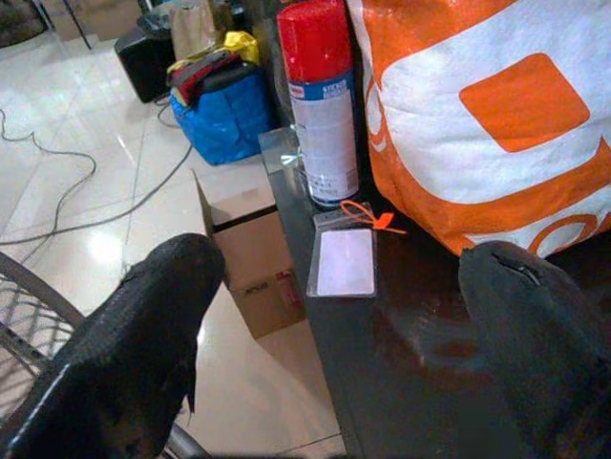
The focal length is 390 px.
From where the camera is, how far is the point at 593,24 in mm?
210

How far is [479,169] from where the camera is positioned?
0.265 metres

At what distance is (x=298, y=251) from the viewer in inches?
15.77

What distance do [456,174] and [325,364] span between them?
0.574 feet

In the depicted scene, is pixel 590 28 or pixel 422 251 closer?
pixel 590 28

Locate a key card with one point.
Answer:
(345, 261)

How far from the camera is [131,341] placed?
0.208 ft

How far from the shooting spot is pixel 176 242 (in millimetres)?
88

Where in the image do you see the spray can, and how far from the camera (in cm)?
[323,105], 34.9 cm

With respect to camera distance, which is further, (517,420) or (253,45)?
(253,45)

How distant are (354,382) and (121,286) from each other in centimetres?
25.2

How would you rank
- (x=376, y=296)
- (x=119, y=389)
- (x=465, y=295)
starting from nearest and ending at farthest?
(x=119, y=389)
(x=465, y=295)
(x=376, y=296)

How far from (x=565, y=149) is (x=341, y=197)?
214 mm

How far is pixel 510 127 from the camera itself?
0.800 ft

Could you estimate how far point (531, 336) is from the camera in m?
0.072

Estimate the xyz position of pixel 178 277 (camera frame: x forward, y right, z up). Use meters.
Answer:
(0.079, -0.027, -0.009)

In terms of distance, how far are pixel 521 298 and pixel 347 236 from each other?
31.2cm

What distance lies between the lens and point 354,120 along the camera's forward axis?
366 mm

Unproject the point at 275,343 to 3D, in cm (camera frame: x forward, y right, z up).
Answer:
(92.9, -7.8, -26.7)
